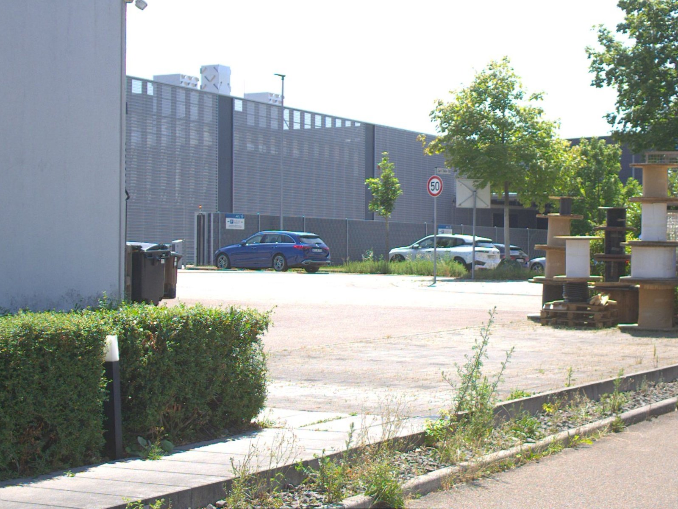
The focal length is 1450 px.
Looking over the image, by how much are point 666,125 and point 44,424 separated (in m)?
29.4

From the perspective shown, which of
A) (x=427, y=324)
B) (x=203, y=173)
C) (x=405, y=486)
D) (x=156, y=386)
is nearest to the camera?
(x=405, y=486)

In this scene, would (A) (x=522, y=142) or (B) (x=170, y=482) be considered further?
(A) (x=522, y=142)

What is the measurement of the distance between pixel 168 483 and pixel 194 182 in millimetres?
65996

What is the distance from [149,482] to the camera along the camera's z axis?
7.96 meters

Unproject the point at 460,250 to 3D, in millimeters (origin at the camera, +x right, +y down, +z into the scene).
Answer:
(4912, -155, 58547)

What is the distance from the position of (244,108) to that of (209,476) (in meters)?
70.2

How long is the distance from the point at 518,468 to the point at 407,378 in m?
4.74

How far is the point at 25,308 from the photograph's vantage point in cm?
959

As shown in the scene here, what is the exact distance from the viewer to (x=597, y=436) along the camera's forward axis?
11.2 m

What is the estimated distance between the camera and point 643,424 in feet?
40.3

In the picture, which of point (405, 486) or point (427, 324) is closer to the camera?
point (405, 486)

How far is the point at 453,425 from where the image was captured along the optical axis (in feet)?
32.7

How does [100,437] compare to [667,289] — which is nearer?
[100,437]

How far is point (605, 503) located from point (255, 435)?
244 cm

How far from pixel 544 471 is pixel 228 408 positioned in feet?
7.19

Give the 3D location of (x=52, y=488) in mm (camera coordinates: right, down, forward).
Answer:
(-1539, 1251, 7792)

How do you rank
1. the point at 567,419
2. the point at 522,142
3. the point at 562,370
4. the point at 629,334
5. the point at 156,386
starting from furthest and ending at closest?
the point at 522,142, the point at 629,334, the point at 562,370, the point at 567,419, the point at 156,386

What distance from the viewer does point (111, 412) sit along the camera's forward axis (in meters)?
8.41

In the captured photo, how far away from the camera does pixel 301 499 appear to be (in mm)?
8121

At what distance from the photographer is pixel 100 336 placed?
8317 mm

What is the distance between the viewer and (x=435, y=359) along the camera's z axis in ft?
55.0

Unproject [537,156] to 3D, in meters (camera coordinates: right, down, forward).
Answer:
(6.04, -2.94, 44.15)
